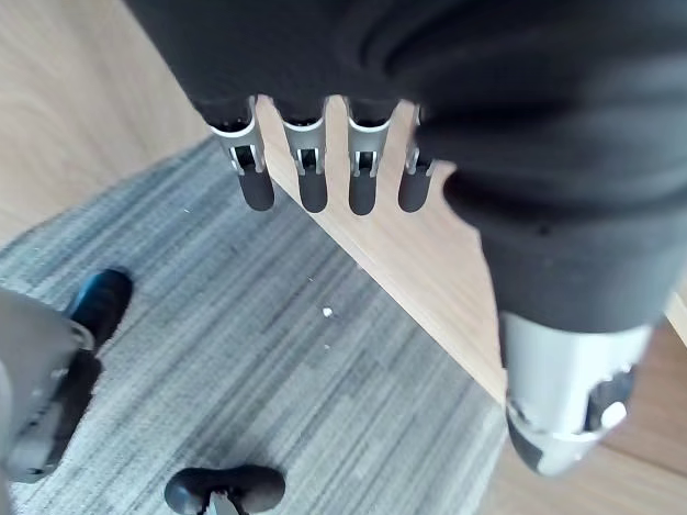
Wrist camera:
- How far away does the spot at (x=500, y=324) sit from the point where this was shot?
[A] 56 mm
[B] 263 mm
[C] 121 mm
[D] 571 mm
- A
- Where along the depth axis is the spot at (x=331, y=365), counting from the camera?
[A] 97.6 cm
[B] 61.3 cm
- B
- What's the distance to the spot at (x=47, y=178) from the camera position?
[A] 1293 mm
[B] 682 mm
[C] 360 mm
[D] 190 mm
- C
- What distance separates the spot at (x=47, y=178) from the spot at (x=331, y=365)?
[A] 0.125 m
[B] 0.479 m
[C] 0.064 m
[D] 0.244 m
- B
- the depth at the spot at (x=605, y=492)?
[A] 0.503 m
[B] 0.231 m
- A
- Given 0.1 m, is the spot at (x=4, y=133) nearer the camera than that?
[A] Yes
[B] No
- B
